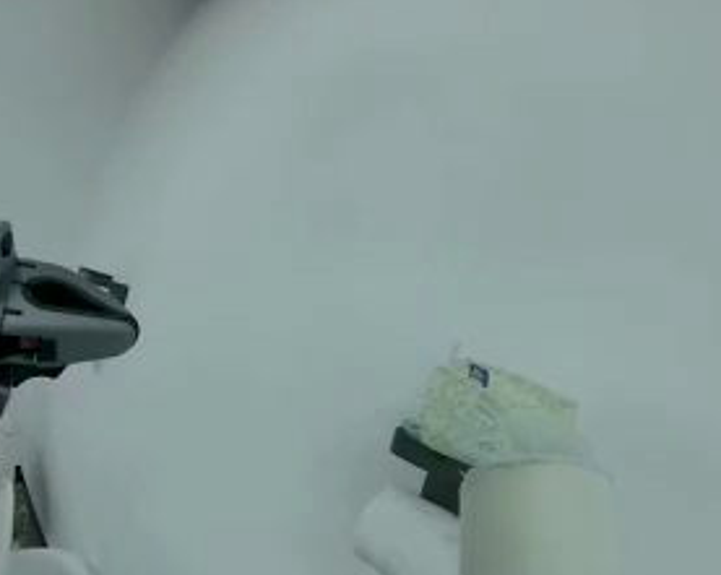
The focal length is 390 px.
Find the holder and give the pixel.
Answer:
(417,451)

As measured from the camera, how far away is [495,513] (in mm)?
90

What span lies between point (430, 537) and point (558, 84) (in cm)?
50.7

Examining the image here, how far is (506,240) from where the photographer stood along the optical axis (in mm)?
404

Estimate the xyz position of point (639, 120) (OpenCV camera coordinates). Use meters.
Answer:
(0.269, -0.200, 0.351)

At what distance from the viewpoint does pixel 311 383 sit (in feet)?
1.728

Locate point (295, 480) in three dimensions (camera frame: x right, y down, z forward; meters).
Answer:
(-0.098, 0.239, 0.498)

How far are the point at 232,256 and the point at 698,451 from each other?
0.744 m

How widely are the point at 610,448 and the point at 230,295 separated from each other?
62.9 centimetres

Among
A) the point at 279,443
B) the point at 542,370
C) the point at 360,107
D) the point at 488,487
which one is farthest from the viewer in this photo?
the point at 360,107

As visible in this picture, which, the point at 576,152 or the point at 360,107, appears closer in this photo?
the point at 576,152

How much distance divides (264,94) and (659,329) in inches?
36.00

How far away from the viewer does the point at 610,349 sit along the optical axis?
0.296m

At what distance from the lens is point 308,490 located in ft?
1.572

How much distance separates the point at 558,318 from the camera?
339 mm

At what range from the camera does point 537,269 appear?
14.59 inches

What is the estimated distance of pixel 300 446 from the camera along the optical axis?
20.01 inches

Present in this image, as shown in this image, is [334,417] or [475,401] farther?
[334,417]
